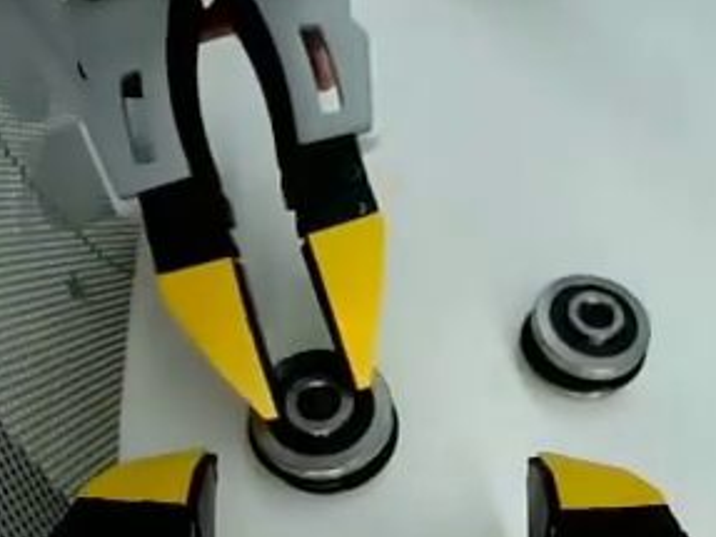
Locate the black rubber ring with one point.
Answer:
(370, 443)

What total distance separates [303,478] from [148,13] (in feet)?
0.443

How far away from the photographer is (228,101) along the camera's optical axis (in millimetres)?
312

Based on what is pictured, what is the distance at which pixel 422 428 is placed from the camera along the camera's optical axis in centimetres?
16.1

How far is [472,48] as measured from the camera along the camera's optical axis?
0.358m

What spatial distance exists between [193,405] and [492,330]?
0.351 ft

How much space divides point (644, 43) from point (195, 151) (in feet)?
1.341

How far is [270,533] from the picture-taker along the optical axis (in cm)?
13.8

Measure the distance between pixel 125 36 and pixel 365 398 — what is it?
122 millimetres

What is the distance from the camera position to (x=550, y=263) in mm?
206

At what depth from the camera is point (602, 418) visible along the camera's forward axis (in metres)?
0.157

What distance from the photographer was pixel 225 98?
1.032ft

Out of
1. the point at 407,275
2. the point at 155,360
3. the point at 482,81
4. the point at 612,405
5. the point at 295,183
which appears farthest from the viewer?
the point at 482,81

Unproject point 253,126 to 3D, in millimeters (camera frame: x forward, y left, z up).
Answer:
(289, 60, 80)

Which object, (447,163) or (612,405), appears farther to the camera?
(447,163)

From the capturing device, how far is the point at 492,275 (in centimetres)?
20.3

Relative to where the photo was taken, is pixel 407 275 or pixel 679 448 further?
pixel 407 275

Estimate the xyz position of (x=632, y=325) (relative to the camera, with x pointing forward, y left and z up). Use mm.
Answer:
(158, -90, -22)
